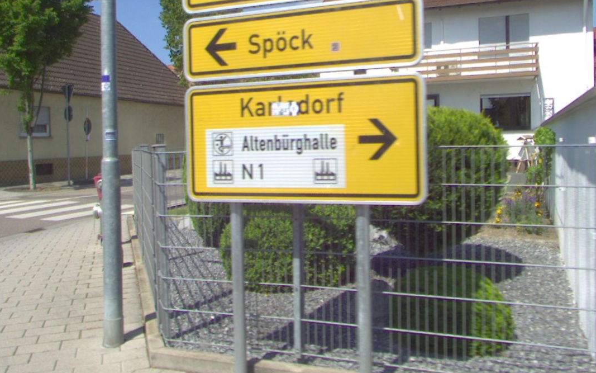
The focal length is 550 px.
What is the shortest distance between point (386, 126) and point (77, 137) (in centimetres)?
2490

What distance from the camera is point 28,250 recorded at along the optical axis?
782 cm

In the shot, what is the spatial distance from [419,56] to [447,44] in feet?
1.27

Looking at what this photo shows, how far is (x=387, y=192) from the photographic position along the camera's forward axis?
276 centimetres

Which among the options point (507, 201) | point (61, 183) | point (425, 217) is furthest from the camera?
point (61, 183)

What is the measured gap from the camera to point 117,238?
8.21 metres

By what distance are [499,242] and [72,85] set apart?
1842cm

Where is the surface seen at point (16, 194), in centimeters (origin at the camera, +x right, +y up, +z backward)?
(-931, -26, -1797)

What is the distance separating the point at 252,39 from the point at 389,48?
774 mm

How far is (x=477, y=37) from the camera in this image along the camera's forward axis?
804 inches

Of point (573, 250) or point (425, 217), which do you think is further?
point (573, 250)

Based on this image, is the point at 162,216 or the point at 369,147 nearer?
the point at 369,147

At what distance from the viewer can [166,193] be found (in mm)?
3689

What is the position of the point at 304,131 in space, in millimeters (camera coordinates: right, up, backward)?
(35, 282, -2887)

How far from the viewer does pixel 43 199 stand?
15.5 meters

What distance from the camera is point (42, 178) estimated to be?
2312cm

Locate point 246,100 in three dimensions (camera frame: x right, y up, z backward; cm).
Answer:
(-29, 46, -303)

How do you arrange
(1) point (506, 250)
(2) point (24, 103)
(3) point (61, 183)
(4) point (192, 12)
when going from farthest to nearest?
(3) point (61, 183), (2) point (24, 103), (1) point (506, 250), (4) point (192, 12)

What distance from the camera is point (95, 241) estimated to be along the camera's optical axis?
8.23 meters

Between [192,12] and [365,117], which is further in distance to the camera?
[192,12]

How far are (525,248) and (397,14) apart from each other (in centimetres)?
473

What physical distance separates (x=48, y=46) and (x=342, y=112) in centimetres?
1879

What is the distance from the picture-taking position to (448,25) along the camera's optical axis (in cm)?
306
